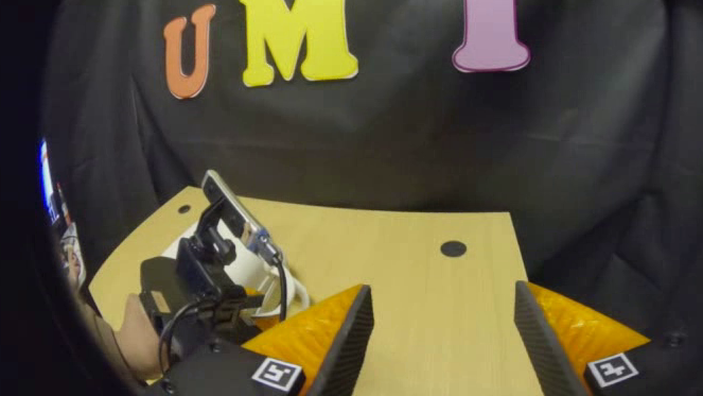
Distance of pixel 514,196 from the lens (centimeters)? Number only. 77.8
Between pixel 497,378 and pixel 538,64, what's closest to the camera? pixel 497,378
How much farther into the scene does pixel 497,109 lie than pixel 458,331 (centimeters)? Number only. 16.3
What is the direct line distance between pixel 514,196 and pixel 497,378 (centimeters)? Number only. 51.5
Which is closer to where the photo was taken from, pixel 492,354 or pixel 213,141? pixel 492,354
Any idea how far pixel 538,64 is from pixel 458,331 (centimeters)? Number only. 62.6
